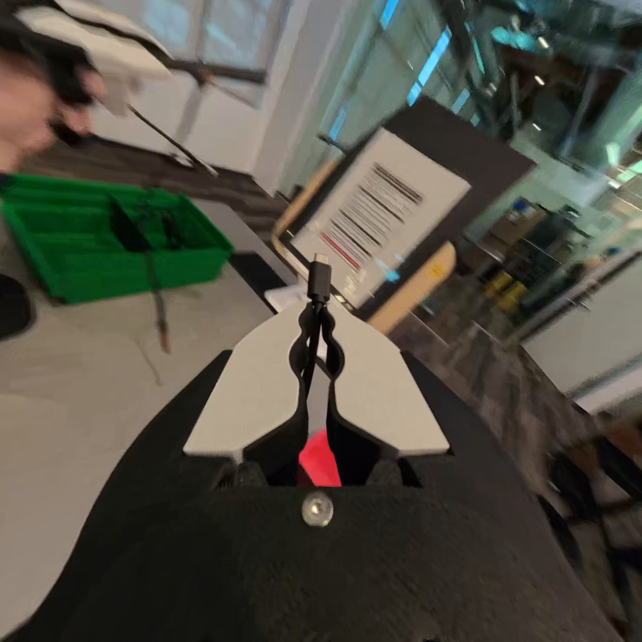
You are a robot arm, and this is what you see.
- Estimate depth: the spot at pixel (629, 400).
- From the viewpoint of this photo, the spot at pixel (629, 400) is 3.31 m away.
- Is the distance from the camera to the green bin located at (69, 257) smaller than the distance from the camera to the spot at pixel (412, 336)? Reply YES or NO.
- YES.
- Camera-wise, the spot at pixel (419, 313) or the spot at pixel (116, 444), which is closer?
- When the spot at pixel (419, 313) and the spot at pixel (116, 444) are compared by distance to the camera, the closer is the spot at pixel (116, 444).
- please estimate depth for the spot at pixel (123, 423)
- The range from the camera to the spot at pixel (123, 423) is 0.35 m.
